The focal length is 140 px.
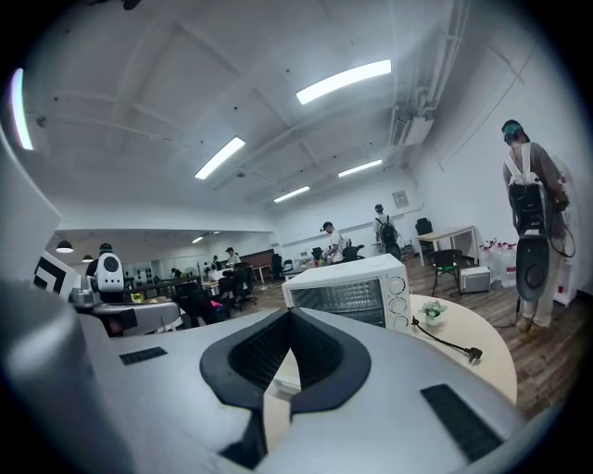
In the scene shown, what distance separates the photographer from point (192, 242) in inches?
203.06

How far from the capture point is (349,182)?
4.444 m

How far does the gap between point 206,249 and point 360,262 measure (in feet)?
20.921

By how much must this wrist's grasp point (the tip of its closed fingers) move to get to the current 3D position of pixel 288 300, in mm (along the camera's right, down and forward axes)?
(-14, 180, 400)

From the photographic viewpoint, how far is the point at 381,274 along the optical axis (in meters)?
0.356

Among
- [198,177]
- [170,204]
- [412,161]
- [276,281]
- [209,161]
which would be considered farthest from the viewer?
[276,281]

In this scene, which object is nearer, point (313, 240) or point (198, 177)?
point (198, 177)

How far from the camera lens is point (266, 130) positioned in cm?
235.5

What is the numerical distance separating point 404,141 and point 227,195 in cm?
493.2

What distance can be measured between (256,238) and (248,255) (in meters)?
0.768

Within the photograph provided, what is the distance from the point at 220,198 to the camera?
3763 millimetres

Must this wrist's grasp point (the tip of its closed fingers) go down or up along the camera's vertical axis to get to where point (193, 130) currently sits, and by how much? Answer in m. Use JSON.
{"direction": "up", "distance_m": 2.042}

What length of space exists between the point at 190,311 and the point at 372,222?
16.317 feet

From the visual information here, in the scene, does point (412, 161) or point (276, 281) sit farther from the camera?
point (276, 281)

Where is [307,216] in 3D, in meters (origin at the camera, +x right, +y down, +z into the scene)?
(0.487, -0.856, 5.196)

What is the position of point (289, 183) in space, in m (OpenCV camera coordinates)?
(-0.149, -1.800, 4.389)

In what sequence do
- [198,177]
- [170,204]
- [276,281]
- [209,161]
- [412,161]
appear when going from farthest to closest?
[276,281] → [412,161] → [170,204] → [198,177] → [209,161]

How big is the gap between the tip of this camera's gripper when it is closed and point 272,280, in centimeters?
574.2

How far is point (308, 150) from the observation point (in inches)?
119.59

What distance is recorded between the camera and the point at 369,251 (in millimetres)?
4284

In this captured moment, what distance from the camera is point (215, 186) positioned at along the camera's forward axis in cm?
346.4

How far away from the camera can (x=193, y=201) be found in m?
3.006

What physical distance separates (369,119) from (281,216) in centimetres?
431.4

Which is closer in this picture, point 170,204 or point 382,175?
point 170,204

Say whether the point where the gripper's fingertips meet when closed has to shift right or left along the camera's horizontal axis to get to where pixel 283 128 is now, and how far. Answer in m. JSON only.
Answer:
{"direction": "left", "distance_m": 0.196}

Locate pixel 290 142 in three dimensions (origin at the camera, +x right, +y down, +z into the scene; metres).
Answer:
(-0.075, -1.999, 2.557)

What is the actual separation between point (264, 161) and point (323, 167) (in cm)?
178.4
